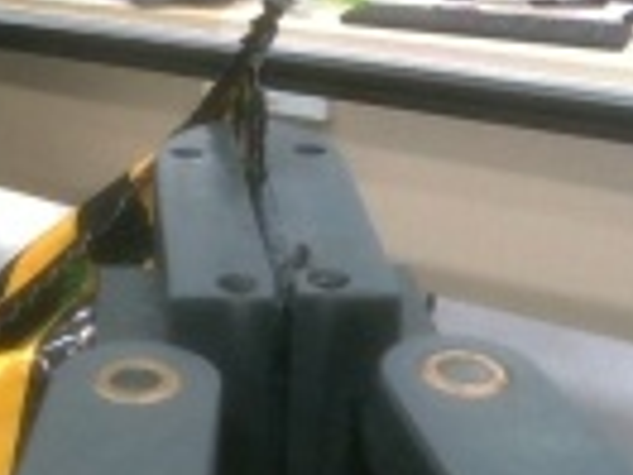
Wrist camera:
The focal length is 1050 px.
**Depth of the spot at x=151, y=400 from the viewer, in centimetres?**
6.9 centimetres.

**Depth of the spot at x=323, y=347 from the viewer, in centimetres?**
8.3 centimetres.

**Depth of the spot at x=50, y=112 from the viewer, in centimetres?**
187.2 centimetres.

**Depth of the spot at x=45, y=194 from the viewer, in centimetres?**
193.9 centimetres.

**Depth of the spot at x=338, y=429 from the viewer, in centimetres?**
8.5 centimetres.

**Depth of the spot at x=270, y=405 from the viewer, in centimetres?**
8.5 centimetres.

